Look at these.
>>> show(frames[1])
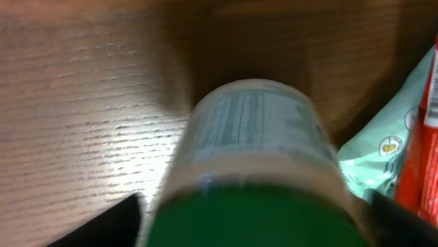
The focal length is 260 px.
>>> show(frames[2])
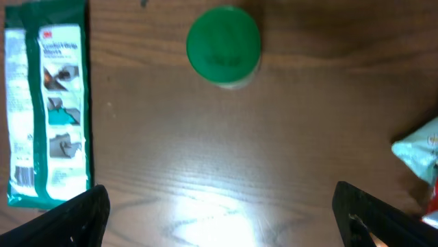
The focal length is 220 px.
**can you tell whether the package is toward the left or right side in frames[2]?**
right

